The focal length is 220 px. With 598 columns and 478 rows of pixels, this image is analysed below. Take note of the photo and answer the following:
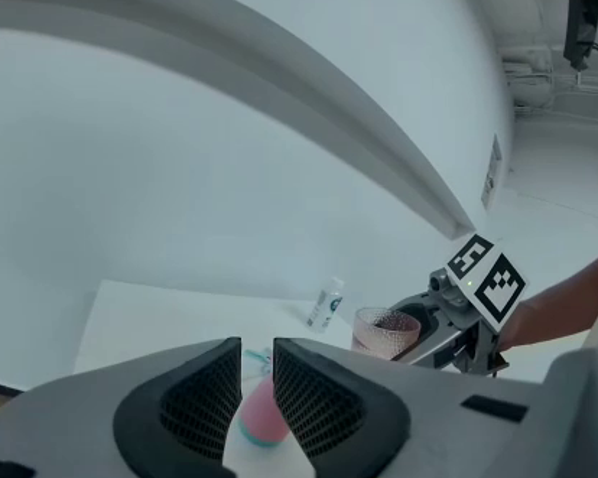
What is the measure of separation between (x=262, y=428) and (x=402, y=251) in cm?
120.4

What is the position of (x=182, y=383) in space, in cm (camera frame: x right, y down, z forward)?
(-4.1, 5.4, 6.4)

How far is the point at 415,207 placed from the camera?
119.0 centimetres

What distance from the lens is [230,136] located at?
0.551 metres

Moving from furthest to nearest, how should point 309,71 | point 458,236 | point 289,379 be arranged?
1. point 458,236
2. point 309,71
3. point 289,379

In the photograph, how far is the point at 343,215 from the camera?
883mm

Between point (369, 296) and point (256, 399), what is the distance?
3.401 feet

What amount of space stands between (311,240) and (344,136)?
409 millimetres

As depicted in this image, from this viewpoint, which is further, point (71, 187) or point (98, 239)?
point (98, 239)

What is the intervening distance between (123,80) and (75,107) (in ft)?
0.450

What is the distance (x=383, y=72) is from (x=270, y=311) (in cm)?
84.8

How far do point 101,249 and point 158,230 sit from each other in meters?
0.168

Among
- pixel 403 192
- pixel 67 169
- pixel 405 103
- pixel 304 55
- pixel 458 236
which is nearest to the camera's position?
pixel 67 169

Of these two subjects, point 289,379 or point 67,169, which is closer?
point 289,379

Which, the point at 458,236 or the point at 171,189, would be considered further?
the point at 458,236

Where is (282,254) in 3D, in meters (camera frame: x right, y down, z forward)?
(-0.058, 0.057, 0.777)

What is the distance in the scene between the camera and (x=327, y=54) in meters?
0.463

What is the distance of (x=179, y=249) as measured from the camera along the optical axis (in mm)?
567

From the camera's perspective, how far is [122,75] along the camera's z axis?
346mm

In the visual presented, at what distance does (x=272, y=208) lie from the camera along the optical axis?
0.696 metres

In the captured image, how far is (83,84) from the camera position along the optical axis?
0.297m

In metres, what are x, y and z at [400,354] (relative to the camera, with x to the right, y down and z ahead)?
(0.111, 0.122, 0.213)

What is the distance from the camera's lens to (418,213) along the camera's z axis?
1.227 metres
